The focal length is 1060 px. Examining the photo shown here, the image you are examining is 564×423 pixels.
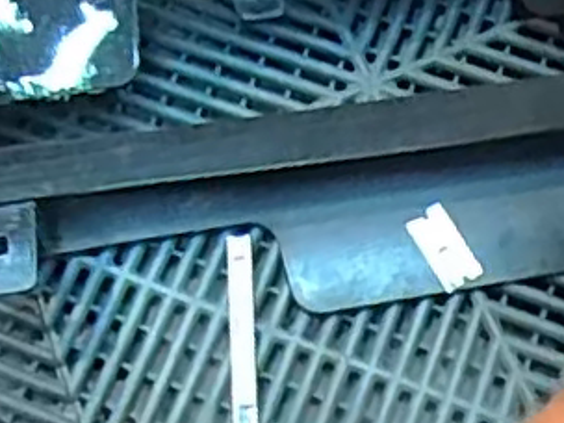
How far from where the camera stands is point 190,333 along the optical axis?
52.5 centimetres

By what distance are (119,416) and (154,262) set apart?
0.076 m

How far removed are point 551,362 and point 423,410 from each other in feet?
0.215

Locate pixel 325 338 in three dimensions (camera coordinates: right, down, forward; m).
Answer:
(0.021, 0.062, 0.522)

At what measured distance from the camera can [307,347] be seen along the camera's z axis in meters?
0.519

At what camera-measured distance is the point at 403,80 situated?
0.555 m

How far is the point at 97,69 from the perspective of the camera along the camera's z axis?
0.509 meters

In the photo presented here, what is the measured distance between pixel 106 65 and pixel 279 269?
13.1 centimetres

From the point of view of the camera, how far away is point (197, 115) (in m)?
0.560

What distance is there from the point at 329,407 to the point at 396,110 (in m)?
0.147

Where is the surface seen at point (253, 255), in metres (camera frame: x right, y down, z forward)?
(-0.014, 0.022, 0.540)

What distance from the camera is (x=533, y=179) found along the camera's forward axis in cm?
53.1

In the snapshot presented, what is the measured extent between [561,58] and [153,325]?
0.251 m

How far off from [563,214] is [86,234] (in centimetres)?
23.6

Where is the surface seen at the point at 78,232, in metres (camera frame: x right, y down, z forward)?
(-0.100, 0.010, 0.530)

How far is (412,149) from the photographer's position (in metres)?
0.503

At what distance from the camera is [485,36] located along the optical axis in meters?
0.563

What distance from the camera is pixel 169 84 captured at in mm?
562
